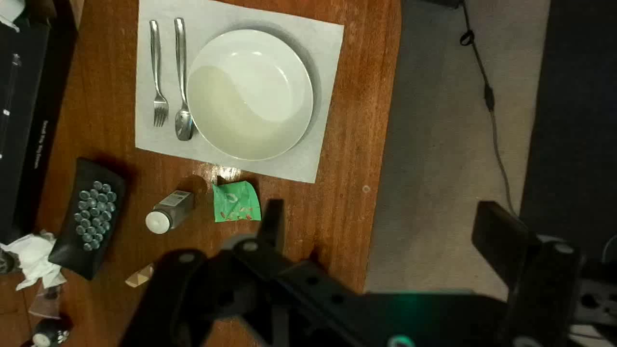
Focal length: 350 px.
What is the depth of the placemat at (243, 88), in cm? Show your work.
Real span ~ 35.2 cm
Endpoints: (136, 67), (329, 105)
Span in pixels = sqrt((329 - 136)**2 + (105 - 67)**2) = 197 px
Depth = focal length * real span / span in pixels = 350 * 35.2 / 197 = 62.5 cm
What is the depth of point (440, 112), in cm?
132.1
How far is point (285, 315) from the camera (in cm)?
9.6
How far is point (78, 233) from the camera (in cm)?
71.7
